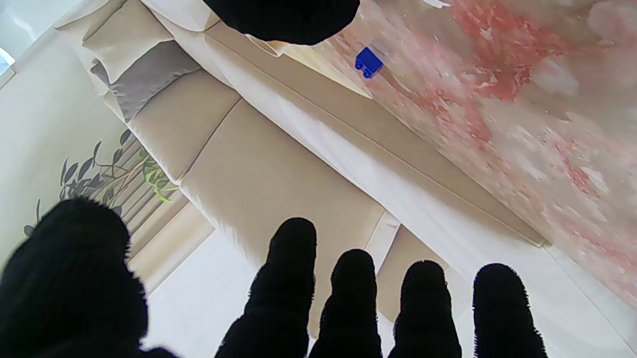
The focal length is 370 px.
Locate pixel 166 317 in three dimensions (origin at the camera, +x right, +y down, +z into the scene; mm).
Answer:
(-264, 242, 644)

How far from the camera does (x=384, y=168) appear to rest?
590mm

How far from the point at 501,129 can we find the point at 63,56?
3.394ft

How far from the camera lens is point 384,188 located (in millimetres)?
580

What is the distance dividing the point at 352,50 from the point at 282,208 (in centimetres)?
28.0

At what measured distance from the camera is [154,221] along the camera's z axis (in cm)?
69.0

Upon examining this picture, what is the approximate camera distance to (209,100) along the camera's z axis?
29.18 inches

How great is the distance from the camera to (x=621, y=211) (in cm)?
29.5

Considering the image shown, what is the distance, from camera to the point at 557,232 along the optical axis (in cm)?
44.6

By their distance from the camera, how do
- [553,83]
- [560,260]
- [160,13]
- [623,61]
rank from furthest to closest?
[160,13] → [560,260] → [553,83] → [623,61]

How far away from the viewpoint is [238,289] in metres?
0.62

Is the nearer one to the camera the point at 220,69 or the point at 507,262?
the point at 507,262

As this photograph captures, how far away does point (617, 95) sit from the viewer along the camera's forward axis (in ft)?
0.66

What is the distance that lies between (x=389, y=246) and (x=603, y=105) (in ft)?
1.27

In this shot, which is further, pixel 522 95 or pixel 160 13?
pixel 160 13

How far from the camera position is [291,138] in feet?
2.17

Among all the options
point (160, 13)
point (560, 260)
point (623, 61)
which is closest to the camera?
point (623, 61)

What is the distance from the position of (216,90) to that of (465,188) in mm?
510

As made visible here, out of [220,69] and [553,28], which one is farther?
[220,69]

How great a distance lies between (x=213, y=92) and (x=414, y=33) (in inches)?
20.35

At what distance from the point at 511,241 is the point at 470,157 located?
14.4 centimetres

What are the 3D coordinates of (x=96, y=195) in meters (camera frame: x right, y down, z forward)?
(-0.450, 0.033, 0.750)

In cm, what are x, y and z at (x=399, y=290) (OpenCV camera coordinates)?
(12.0, 16.5, 54.5)
